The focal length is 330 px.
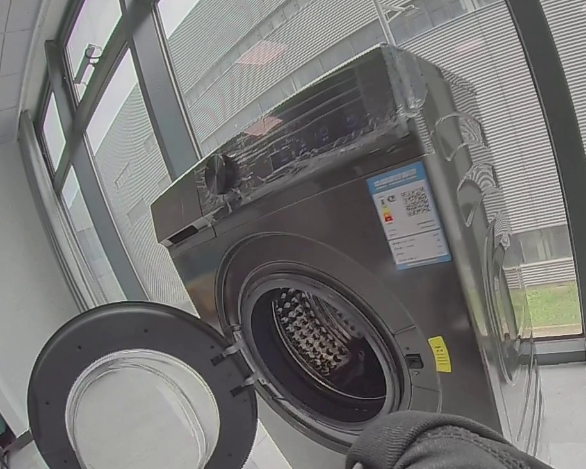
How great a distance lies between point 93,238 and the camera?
306.9 cm

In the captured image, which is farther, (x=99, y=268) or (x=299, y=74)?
(x=99, y=268)

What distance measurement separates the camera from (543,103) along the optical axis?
0.58 metres

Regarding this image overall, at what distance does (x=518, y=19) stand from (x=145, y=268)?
2.60m

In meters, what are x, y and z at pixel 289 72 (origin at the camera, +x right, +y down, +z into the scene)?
(-0.032, -0.581, 1.173)

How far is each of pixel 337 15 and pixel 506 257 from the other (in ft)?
3.03

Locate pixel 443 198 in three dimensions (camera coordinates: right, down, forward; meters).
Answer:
(0.151, -0.041, 0.319)

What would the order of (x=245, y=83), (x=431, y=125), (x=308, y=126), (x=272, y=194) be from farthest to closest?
(x=245, y=83) → (x=272, y=194) → (x=308, y=126) → (x=431, y=125)

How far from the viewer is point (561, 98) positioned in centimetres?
54.9

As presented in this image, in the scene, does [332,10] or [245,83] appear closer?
[332,10]

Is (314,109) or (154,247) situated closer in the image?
(314,109)

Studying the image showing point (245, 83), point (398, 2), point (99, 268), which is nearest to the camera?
point (398, 2)

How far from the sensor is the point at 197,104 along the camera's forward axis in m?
1.57

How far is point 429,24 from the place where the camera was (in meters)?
0.81

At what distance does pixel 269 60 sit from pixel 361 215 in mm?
1065

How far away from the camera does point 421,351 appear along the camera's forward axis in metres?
0.39

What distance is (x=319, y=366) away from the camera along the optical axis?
715mm

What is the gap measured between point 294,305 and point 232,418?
0.27 meters

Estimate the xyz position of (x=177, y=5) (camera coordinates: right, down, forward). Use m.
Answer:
(-0.616, -1.113, 1.511)

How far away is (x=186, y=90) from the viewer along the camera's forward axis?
160.5 centimetres

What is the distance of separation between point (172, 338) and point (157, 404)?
0.428 feet

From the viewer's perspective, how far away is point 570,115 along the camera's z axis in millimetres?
545

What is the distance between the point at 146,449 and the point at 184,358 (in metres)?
0.21
